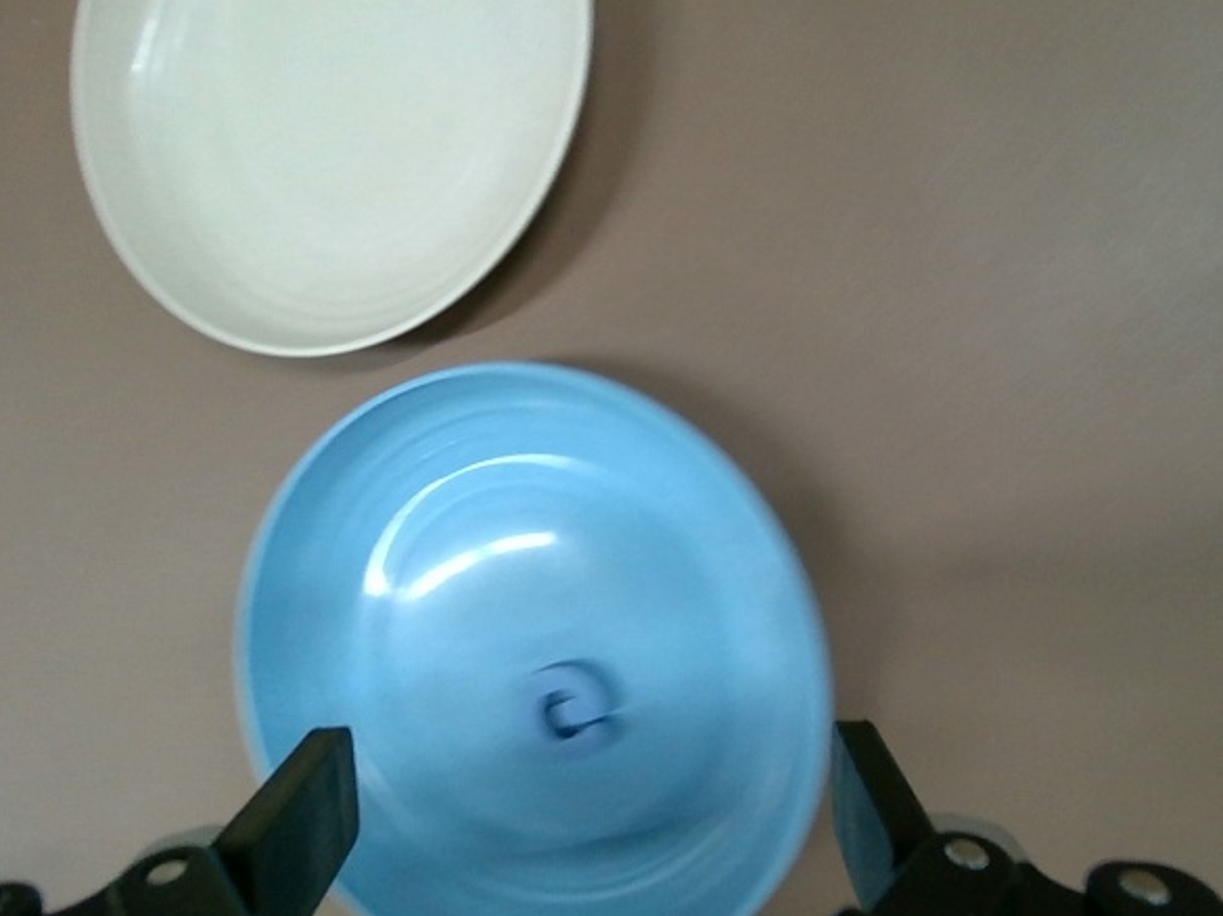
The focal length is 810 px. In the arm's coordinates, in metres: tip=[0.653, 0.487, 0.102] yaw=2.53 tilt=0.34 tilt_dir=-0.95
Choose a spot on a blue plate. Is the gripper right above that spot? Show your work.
Blue plate: pixel (517, 578)
Going straight down, the gripper lands at: (707, 629)
Error right in the image ≈ -0.067 m
Error up in the image ≈ 0.012 m
Image right, in the arm's axes = (cos(yaw), sin(yaw)) = (cos(2.53), sin(2.53)) = (-0.819, 0.574)
Image up, in the arm's axes = (-sin(yaw), cos(yaw)) = (-0.574, -0.819)
Move = error right * image right + error up * image up = -0.067 * (-0.819, 0.574) + 0.012 * (-0.574, -0.819) = (0.048, -0.048) m
New position = tip + move = (0.653, 0.487) + (0.048, -0.048) = (0.701, 0.439) m
Length of the move = sqrt(0.048^2 + (-0.048)^2) = 0.068 m
Lined up (within 0.02 m)? 0.068 >= 0.02, so no
